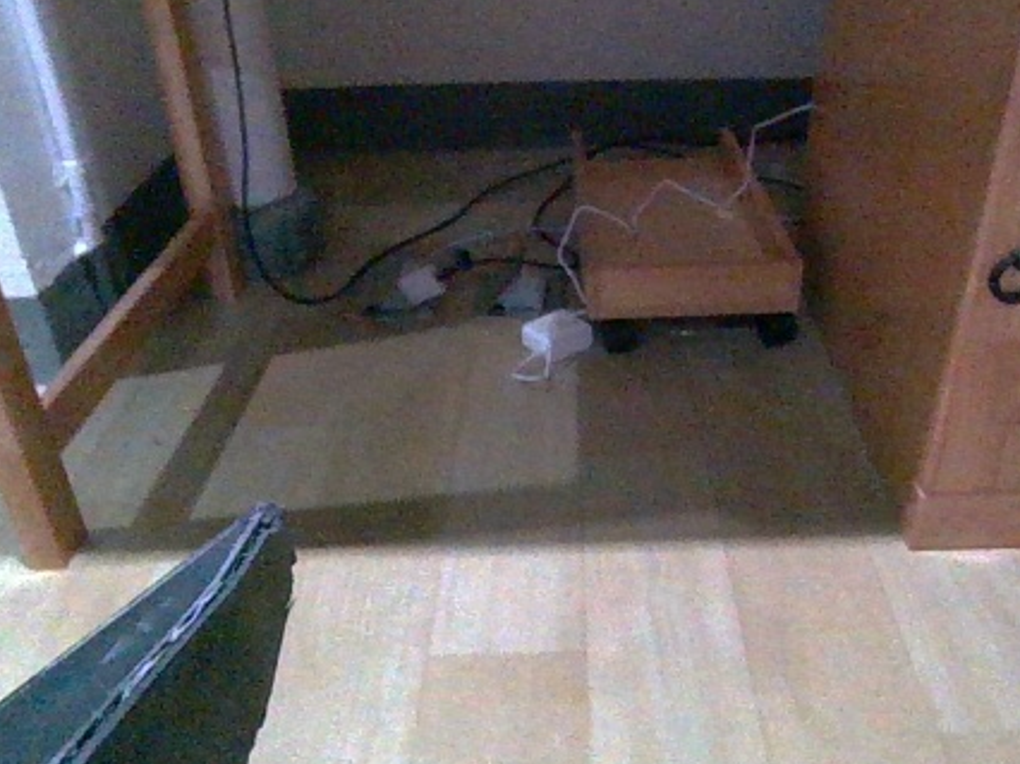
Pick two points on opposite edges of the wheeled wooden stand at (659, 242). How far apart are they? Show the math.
Real size ≈ 26.8 cm
Edge pixels: (578, 246), (788, 237)
Size in pixels = √((788 - 578)² + (246 - 237)²) = 210 px
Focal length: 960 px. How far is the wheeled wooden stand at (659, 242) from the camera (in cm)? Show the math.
Depth = focal length × real size / size in pixels = 960 × 26.8 / 210 = 122.5 cm
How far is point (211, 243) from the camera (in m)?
1.22
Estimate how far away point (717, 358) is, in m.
1.13
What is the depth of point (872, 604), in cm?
80.8
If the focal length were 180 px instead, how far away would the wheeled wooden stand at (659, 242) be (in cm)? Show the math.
Depth = focal length × real size / size in pixels = 180 × 26.8 / 210 = 23.0 cm
